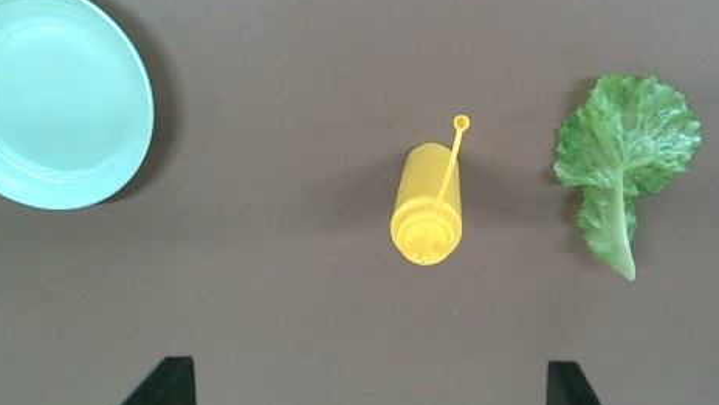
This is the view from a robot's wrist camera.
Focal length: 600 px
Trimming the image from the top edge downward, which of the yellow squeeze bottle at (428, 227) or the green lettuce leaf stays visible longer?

The yellow squeeze bottle.

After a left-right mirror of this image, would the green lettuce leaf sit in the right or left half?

Left.

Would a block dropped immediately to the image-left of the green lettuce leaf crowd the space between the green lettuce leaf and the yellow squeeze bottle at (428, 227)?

Yes.

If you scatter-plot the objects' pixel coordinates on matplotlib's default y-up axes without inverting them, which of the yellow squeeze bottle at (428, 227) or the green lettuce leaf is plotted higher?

The yellow squeeze bottle.

